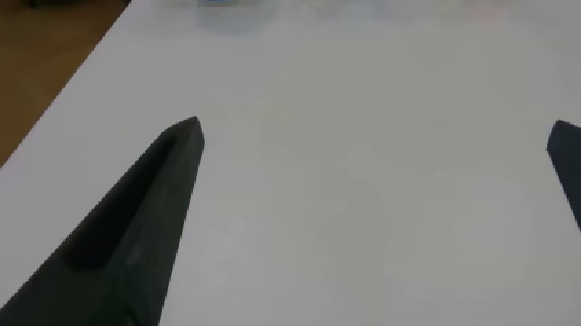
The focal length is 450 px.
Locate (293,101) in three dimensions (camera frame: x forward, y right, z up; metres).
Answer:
(0.369, 0.004, 0.051)

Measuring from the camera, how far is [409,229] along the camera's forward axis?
0.883 feet

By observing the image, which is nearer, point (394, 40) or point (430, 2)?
point (394, 40)

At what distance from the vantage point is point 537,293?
0.757ft

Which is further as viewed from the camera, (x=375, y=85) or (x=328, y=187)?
(x=375, y=85)

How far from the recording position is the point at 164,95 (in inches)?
15.21

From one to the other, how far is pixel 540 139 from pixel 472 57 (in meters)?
0.118

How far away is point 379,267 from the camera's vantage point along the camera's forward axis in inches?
9.96

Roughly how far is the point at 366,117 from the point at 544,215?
0.477ft

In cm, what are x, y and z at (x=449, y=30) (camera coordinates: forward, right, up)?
(43.2, 16.1, 13.4)

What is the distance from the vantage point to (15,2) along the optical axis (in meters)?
2.274

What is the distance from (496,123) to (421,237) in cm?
12.9

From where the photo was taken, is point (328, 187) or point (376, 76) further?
point (376, 76)

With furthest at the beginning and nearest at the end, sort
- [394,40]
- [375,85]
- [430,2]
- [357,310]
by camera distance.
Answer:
1. [430,2]
2. [394,40]
3. [375,85]
4. [357,310]

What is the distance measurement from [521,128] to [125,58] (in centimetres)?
35.4

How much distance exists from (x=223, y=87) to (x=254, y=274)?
187 millimetres

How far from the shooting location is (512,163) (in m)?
0.299

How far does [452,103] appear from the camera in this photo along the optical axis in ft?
1.149

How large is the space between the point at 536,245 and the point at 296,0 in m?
0.367

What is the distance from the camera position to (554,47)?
398 mm

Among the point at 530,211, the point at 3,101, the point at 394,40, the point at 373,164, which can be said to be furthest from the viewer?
the point at 3,101

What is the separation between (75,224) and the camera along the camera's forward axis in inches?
11.59

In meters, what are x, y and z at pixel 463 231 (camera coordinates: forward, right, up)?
(0.264, 0.106, -0.042)
